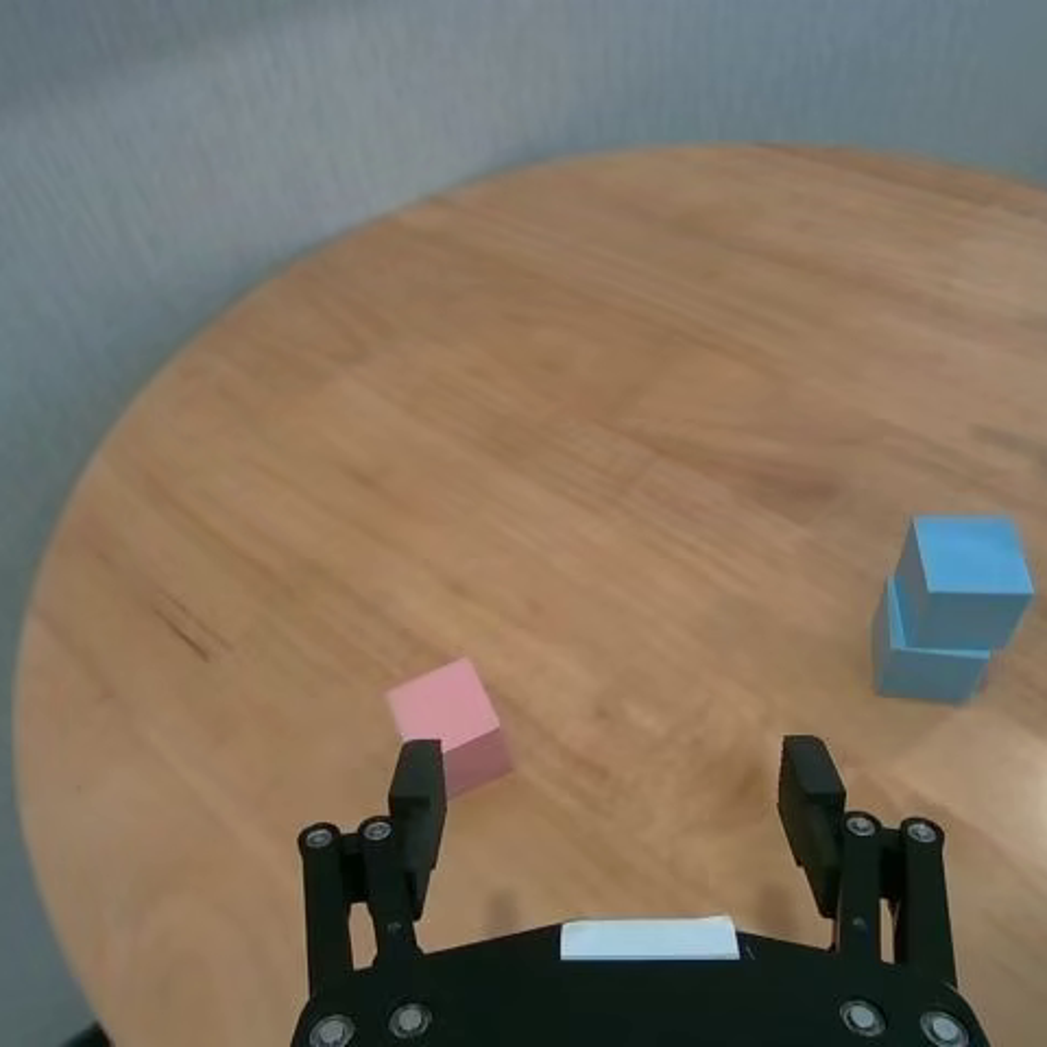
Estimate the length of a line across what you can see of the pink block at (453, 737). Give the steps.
True span ≈ 3.9 cm
Endpoints: (425, 674), (474, 783)
Apparent span = √((474 - 425)² + (783 - 674)²) = 120 px
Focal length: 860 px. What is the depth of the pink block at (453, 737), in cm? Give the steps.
Depth = focal length × true span / apparent span = 860 × 3.9 / 120 = 27.9 cm
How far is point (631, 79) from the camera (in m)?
0.588
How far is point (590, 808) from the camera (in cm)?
27.5
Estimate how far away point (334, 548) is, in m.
0.359
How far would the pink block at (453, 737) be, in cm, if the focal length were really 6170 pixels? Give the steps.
Depth = focal length × true span / apparent span = 6170 × 3.9 / 120 = 200.5 cm
